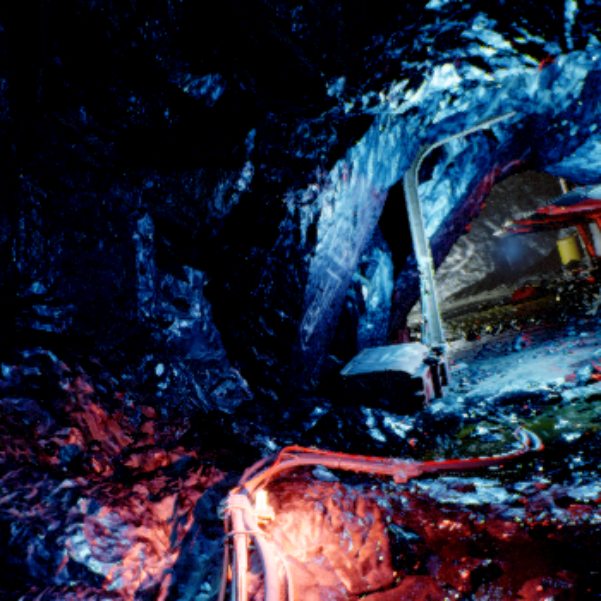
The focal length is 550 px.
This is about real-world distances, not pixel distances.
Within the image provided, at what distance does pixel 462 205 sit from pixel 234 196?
5.34 m

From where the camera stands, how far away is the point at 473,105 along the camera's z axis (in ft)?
29.6

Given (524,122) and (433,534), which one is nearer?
(433,534)

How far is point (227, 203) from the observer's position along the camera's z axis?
6.11 m

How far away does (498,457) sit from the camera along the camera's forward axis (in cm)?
504

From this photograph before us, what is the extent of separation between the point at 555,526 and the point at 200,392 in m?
3.80

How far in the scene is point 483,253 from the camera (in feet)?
83.4

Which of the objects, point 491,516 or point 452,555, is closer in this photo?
point 452,555

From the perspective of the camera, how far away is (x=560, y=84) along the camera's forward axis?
852 centimetres

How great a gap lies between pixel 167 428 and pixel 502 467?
3.09m

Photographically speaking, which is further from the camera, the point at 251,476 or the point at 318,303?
the point at 318,303

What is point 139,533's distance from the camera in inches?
128

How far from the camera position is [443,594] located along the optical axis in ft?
10.0

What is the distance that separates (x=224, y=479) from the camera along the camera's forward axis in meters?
4.40

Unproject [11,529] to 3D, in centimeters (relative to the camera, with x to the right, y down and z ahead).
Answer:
(-172, 135, 287)

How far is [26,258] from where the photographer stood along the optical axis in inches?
176

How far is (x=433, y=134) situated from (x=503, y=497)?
20.6 ft

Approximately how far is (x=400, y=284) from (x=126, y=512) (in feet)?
26.1

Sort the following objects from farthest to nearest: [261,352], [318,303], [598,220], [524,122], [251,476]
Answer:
[598,220] → [524,122] → [318,303] → [261,352] → [251,476]

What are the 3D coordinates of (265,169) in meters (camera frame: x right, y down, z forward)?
(-0.45, -1.40, 6.47)

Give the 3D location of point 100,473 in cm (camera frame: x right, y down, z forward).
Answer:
(-159, 137, 403)

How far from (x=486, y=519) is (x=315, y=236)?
4.27 metres

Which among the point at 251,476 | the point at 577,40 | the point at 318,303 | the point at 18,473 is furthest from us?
the point at 318,303
